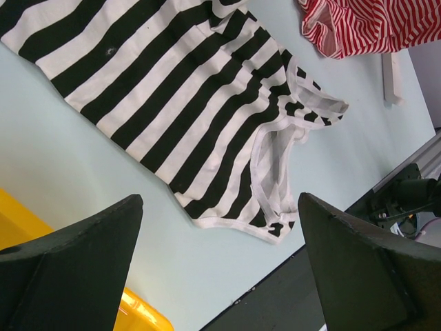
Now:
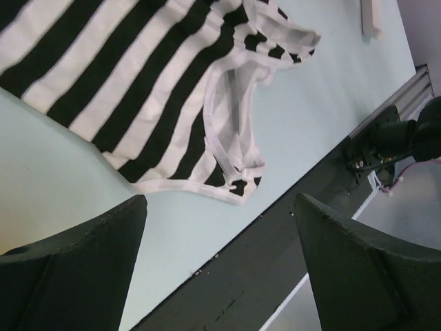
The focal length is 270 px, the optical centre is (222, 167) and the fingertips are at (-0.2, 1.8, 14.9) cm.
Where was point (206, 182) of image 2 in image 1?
[251, 222]
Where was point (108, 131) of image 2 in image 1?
[181, 177]
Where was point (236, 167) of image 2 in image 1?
[275, 212]
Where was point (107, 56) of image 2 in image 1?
[184, 119]
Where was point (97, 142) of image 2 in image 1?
[173, 185]
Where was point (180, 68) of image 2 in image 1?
[234, 128]
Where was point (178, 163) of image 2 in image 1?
[231, 205]
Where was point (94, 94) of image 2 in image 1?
[174, 147]
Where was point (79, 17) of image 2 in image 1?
[168, 91]
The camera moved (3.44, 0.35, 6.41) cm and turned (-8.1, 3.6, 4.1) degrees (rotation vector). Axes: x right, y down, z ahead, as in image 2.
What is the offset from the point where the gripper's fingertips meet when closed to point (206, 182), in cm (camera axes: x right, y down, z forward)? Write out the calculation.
In image 1: (251, 222)
Lens distortion: small
With the camera's turn undone = (251, 222) rotated by (8.1, -3.6, -4.1) degrees = (236, 181)
Shift in x = 236 - 206 = 30 px
Pixels from centre = 236 - 222 = 14 px
Depth = (focal length * move right - pixels from centre * move ahead) / shift = (270 * 3.44 - 14 * 6.41) / 30 = (928.8 - 89.74) / 30 = 839.06 / 30 = 28.0 cm
Right of the camera = (x - centre x) * depth / focal length = (206 - 222) * 28.0 / 270 = -1.7 cm
Down from the camera = (y - centre y) * depth / focal length = (182 - 167) * 28.0 / 270 = 1.6 cm
From the fingertips = (right, down, depth) - fingertips = (-1.7, 1.6, 28.0) - (-0.2, 1.8, 14.9) = (-1.5, -0.2, 13.1) cm
Is that point where the fingertips would close? no
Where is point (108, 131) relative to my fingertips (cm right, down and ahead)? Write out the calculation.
In image 1: (181, 177)
Lens distortion: small
With the camera's turn undone = (181, 177) rotated by (8.1, -3.6, -4.1) degrees = (163, 142)
Shift in x = 163 - 108 = 55 px
Pixels from centre = 163 - 222 = -59 px
Depth = (focal length * move right - pixels from centre * move ahead) / shift = (270 * 3.44 - (-59) * 6.41) / 55 = (928.8 - (-378.19)) / 55 = 1306.99 / 55 = 23.8 cm
Right of the camera: about -10.2 cm
Down from the camera: about -3.2 cm
From the fingertips = (right, down, depth) - fingertips = (-10.2, -3.2, 23.8) - (-0.2, 1.8, 14.9) = (-10.0, -5.0, 8.9) cm
Is that point where the fingertips would close? no
